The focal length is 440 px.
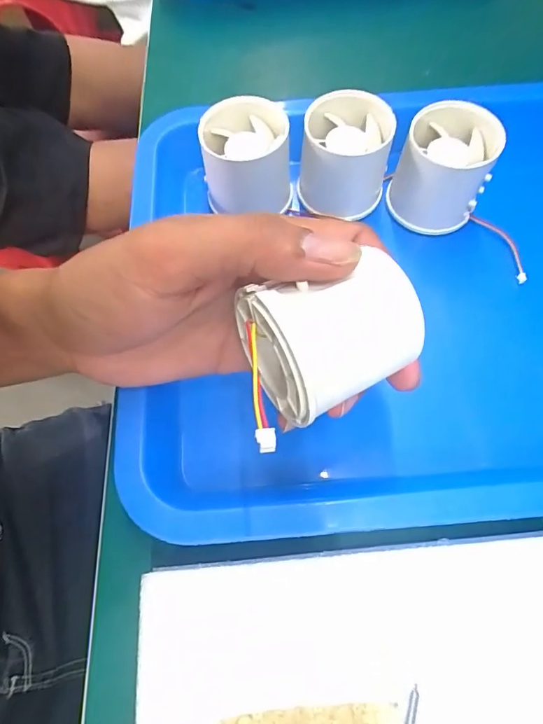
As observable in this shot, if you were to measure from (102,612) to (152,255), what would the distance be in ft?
0.563

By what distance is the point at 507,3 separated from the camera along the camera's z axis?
15.31 inches

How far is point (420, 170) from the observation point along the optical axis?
9.99 inches

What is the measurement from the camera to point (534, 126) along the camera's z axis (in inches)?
11.90

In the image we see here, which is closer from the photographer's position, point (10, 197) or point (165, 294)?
point (165, 294)

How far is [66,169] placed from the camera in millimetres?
570

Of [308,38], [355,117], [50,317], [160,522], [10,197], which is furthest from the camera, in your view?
[10,197]

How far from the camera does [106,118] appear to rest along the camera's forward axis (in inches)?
30.65

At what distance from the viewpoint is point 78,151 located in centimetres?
58.1

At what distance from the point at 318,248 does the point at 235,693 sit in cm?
16.5

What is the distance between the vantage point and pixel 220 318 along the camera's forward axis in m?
0.190

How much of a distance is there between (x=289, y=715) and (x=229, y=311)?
160 mm

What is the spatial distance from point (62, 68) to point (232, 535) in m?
0.836

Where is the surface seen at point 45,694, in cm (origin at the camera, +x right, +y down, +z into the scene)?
(-17.0, 25.0, 33.0)

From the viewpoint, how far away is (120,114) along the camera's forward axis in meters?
0.774

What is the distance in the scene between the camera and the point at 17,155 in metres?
0.557

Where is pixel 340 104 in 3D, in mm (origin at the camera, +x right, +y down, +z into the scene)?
(41, -152, 260)

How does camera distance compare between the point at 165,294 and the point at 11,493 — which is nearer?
the point at 165,294

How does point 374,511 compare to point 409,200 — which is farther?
point 409,200

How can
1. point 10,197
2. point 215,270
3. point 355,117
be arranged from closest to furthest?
point 215,270
point 355,117
point 10,197

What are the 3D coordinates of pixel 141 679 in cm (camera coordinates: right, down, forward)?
(-4.9, 12.1, 16.7)

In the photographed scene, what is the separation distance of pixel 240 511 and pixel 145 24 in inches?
46.47

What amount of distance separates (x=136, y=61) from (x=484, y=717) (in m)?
0.921
